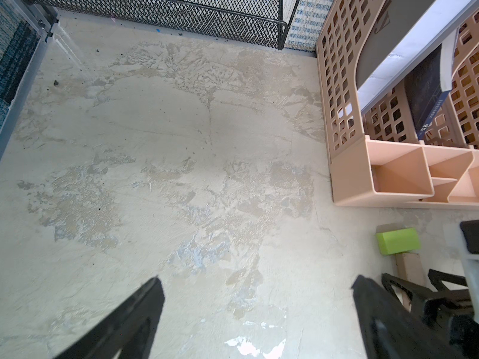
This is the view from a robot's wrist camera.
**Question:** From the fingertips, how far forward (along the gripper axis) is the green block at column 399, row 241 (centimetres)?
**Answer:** about 16.5cm

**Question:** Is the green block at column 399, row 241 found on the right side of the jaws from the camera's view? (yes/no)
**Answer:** yes

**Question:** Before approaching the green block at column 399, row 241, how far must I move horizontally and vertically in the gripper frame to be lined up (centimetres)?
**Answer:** right: 20.2cm; down: 13.1cm

